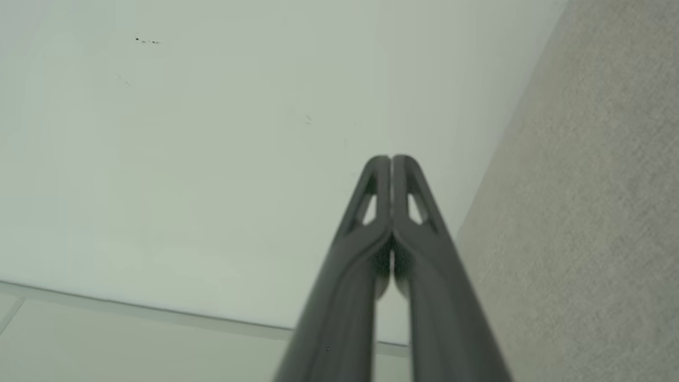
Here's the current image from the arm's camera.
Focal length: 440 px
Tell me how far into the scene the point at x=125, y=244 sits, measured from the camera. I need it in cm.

96

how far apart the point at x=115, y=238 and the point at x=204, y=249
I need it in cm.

18

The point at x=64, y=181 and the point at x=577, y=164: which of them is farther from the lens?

point at x=64, y=181

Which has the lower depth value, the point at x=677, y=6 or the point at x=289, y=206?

point at x=677, y=6

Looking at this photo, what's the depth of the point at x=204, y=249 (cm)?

94

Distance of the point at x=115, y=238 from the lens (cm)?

95

